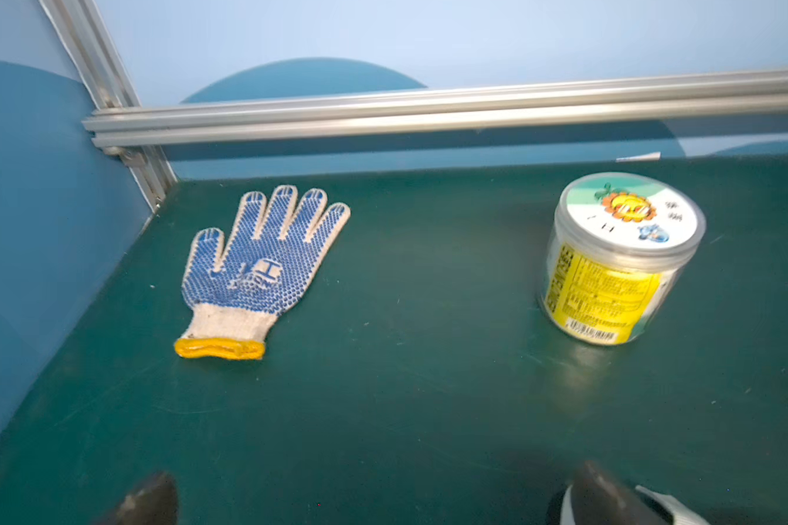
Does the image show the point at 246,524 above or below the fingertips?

below

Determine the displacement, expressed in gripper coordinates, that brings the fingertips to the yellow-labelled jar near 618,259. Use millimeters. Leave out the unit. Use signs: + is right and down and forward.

(141, 20, 133)

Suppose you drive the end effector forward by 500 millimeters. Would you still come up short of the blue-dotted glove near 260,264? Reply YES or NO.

NO

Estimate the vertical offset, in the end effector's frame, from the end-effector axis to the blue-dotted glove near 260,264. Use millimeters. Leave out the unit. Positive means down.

86

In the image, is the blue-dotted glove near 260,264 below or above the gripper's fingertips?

above

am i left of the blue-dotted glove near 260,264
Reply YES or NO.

NO

